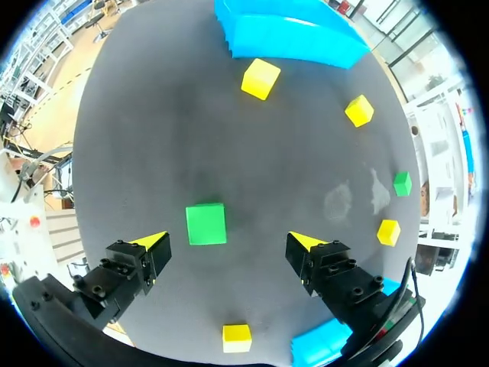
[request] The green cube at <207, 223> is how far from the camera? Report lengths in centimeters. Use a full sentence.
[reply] The camera is separated from the green cube at <207, 223> by 11.5 cm.
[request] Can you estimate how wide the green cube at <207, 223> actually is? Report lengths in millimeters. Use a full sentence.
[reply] Measured across, the green cube at <207, 223> comes to 29 mm.
